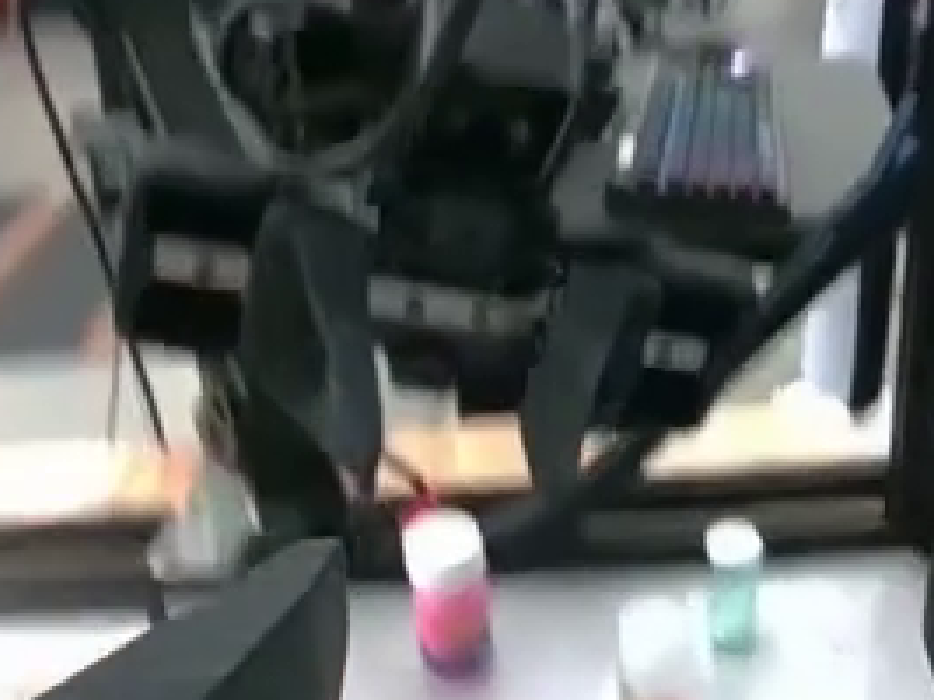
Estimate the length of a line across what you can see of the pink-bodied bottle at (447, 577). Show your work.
Actual size ≈ 8.4 cm
Opposite edges: (435, 507), (464, 673)
Apparent size = √((464 − 435)² + (673 − 507)²) = 169 px
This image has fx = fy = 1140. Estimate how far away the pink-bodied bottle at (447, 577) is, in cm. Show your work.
Distance = focal length × actual size ÷ apparent size = 1140 × 8.4 ÷ 169 = 56.7 cm
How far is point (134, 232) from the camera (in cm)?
30.9
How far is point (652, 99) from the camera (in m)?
1.167
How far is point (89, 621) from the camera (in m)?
0.632
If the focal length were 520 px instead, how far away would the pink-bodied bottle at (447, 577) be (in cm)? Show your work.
Distance = focal length × actual size ÷ apparent size = 520 × 8.4 ÷ 169 = 25.8 cm
